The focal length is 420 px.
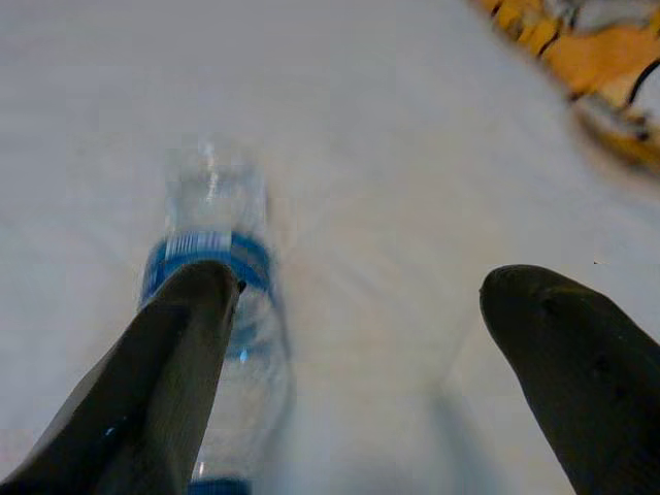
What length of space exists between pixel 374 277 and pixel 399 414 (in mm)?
77

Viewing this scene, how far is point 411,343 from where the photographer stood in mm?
215

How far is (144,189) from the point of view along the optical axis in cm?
27.8

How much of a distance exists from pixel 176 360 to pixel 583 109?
0.37 metres

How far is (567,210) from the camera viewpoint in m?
0.28

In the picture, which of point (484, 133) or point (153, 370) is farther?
point (484, 133)

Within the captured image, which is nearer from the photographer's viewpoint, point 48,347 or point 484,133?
point 48,347

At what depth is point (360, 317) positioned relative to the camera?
0.22m

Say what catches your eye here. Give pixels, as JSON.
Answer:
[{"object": "bottle", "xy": [254, 349]}]

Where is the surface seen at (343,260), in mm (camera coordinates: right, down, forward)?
(8, 10, 249)

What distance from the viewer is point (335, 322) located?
222 millimetres

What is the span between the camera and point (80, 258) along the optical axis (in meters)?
0.24

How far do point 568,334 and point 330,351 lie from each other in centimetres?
15.0

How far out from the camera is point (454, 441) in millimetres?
185

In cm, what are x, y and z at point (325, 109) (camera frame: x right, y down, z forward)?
(-0.4, -11.3, 35.1)

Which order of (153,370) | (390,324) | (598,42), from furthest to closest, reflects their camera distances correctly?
(598,42), (390,324), (153,370)

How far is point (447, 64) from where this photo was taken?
411mm

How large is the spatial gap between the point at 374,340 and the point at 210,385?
143 millimetres
